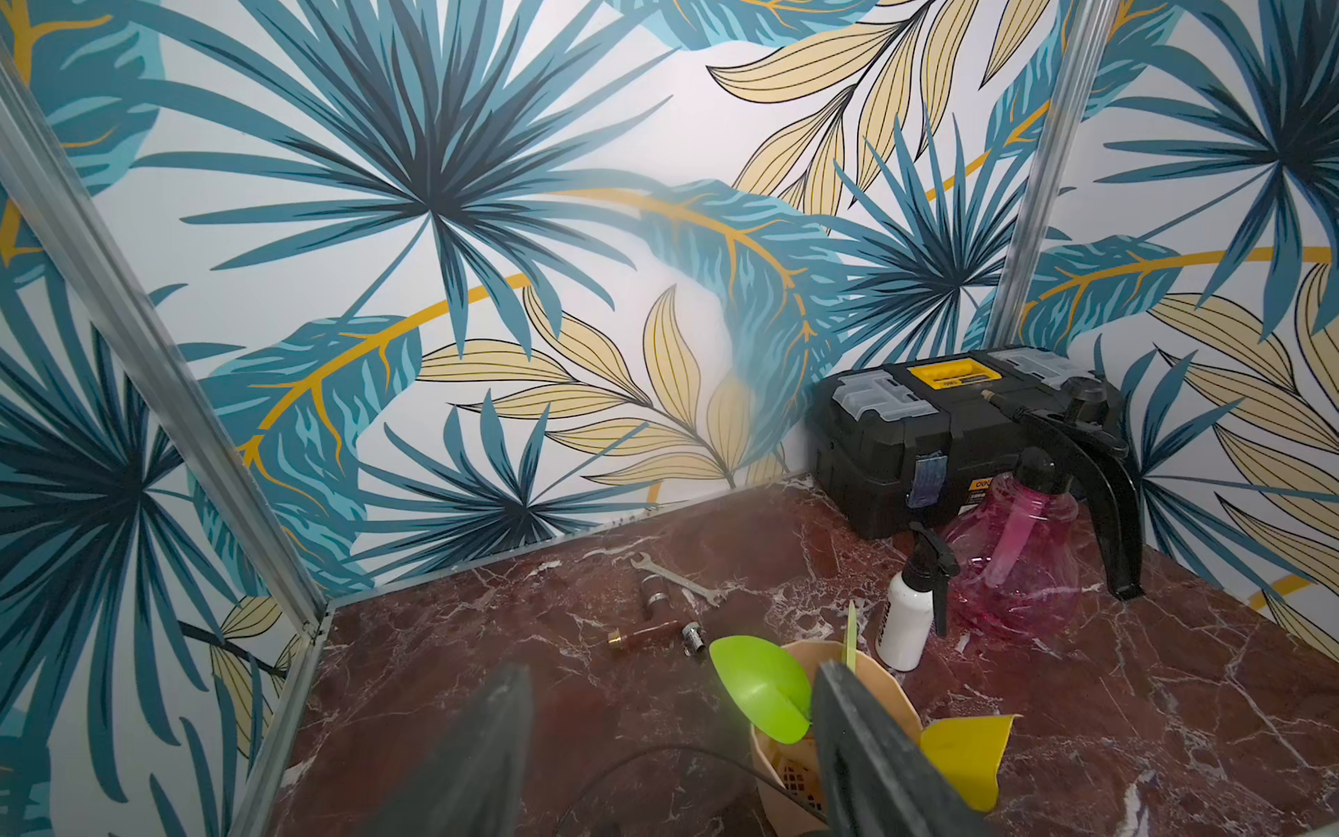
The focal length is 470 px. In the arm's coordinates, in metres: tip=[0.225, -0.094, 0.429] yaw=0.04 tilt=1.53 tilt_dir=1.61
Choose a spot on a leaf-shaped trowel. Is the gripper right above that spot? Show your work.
Leaf-shaped trowel: pixel (764, 678)
Going straight down, the gripper lands: below the image
Gap right in the image ~ 0.078 m
Gap up in the image ~ 0.189 m
Image right, in the arm's axes = (cos(yaw), sin(yaw)) = (cos(0.04), sin(0.04)) = (0.999, 0.040)
Image up, in the arm's axes = (-sin(yaw), cos(yaw)) = (-0.040, 0.999)
Move = gap right * image right + gap up * image up = 0.078 * (0.999, 0.040) + 0.189 * (-0.040, 0.999) = (0.070, 0.192) m
Goal = tip + move = (0.225, -0.094) + (0.070, 0.192) = (0.295, 0.098) m
Length of the move = sqrt(0.070**2 + 0.192**2) = 0.204 m
Lined up (within 0.02 m)? 0.204 >= 0.02, so no
